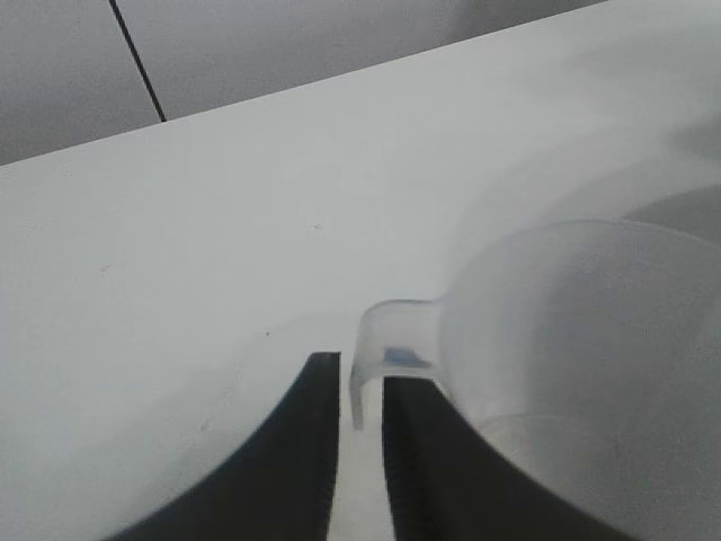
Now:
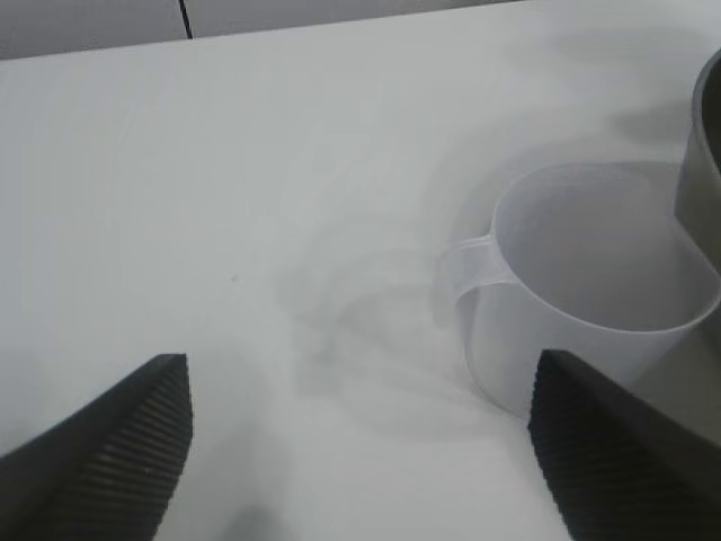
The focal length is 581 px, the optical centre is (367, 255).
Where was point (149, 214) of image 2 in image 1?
[105, 355]
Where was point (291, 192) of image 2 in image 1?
[281, 298]
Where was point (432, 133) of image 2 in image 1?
[449, 197]
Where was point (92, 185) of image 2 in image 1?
[39, 326]
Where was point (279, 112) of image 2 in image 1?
[264, 201]
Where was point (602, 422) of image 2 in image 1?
on the gripper
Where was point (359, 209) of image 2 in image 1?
[370, 308]
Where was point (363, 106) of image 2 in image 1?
[362, 178]
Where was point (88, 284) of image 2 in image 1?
[21, 467]
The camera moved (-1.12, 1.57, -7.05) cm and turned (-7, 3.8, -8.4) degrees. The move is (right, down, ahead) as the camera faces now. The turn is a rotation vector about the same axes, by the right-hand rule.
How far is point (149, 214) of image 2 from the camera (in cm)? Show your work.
Match in image 1: (105, 355)
Lens distortion: small
With the camera's turn undone = (105, 355) rotated by (7, -3.8, 8.4) degrees = (53, 242)
Parallax in x = 53 - 149 = -96 px
Pixels from centre = 53 - 367 = -314 px
Depth = (focal length * move right - pixels from centre * move ahead) / parallax = (581 * (-1.12) - (-314) * (-7.05)) / (-96) = (-650.72 - 2213.7) / (-96) = -2864.42 / (-96) = 29.8 cm
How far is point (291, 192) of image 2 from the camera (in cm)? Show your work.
Match in image 1: (281, 298)
Lens distortion: small
With the camera's turn undone = (281, 298) rotated by (7, -3.8, 8.4) degrees = (241, 211)
Parallax in x = 241 - 291 = -50 px
Pixels from centre = 241 - 367 = -126 px
Depth = (focal length * move right - pixels from centre * move ahead) / parallax = (581 * (-1.12) - (-126) * (-7.05)) / (-50) = (-650.72 - 888.3) / (-50) = -1539.02 / (-50) = 30.8 cm
